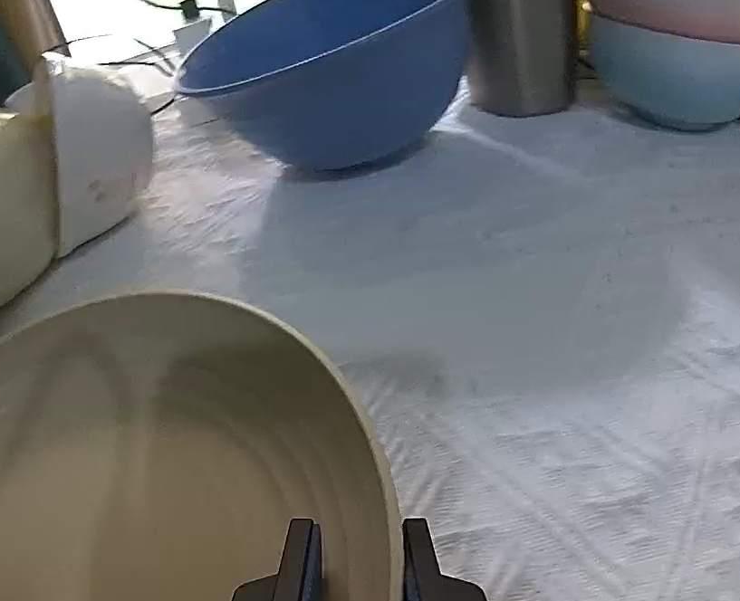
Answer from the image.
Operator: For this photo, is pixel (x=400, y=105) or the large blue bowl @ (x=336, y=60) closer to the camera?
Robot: the large blue bowl @ (x=336, y=60)
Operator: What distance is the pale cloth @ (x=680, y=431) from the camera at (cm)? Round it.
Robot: I'd say 15 cm.
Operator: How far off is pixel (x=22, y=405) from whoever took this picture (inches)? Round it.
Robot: About 7 in.
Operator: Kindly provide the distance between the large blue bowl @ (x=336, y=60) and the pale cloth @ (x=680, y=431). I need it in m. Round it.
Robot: Approximately 0.18 m.
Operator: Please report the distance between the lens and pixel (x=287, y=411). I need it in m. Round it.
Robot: 0.15 m, roughly.
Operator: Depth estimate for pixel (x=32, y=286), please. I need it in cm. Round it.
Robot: Pixel (x=32, y=286) sits about 27 cm away.
